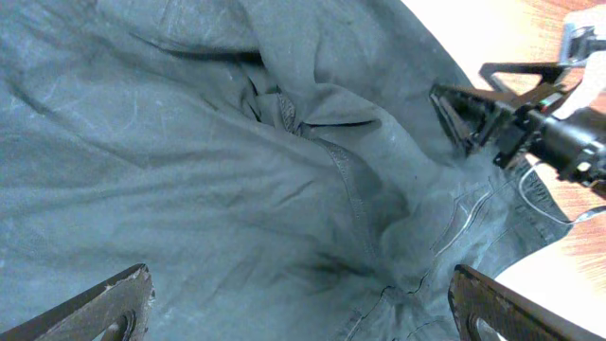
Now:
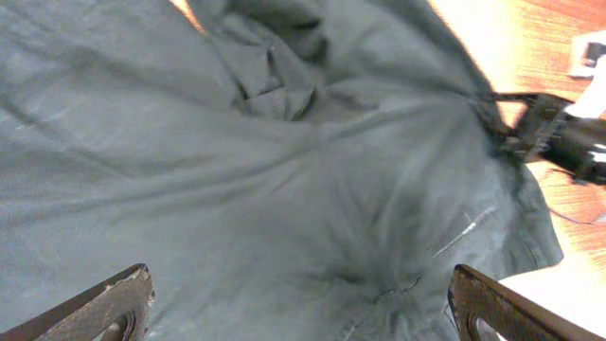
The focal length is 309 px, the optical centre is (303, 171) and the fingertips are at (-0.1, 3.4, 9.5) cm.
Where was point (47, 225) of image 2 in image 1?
[57, 215]
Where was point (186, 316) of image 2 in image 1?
[193, 305]
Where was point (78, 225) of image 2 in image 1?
[87, 215]
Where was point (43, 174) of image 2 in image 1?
[54, 163]
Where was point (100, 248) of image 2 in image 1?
[109, 238]
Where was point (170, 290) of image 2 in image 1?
[178, 280]
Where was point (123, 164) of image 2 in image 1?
[134, 156]
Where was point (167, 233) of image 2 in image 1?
[176, 224]
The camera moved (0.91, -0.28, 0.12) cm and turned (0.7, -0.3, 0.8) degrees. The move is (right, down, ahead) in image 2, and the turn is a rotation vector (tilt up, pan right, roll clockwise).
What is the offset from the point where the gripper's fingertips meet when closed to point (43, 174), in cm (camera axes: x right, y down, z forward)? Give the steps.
In image 1: (54, 163)
Lens distortion: small
With the camera's turn undone = (54, 163) rotated by (-0.7, 0.3, -0.8) degrees = (57, 170)
Disparity in x = 57 - 43 = 14 px
Pixels from centre = 57 - 303 = -246 px
Depth = (focal length * move right - pixels from centre * move ahead) / disparity = (309 * 0.91 - (-246) * 0.12) / 14 = (281.19 - (-29.52)) / 14 = 310.71 / 14 = 22.2 cm
Right of the camera: about -19.1 cm
Down from the camera: about 0.2 cm
Offset = (right, down, depth) - fingertips = (-19.1, 0.2, 22.2) - (-0.1, 3.4, 9.5) = (-19.0, -3.2, 12.7) cm
Is that point where the fingertips would close? no
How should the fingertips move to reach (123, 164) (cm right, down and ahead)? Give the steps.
In image 1: (134, 156)
Lens distortion: small
With the camera's turn undone = (134, 156) rotated by (-0.7, 0.3, -0.8) degrees = (136, 162)
Disparity in x = 136 - 123 = 13 px
Pixels from centre = 136 - 303 = -167 px
Depth = (focal length * move right - pixels from centre * move ahead) / disparity = (309 * 0.91 - (-167) * 0.12) / 13 = (281.19 - (-20.04)) / 13 = 301.23 / 13 = 23.2 cm
Right of the camera: about -13.7 cm
Down from the camera: about -0.5 cm
Offset = (right, down, depth) - fingertips = (-13.7, -0.5, 23.2) - (-0.1, 3.4, 9.5) = (-13.6, -3.9, 13.7) cm
Is that point where the fingertips would close? no
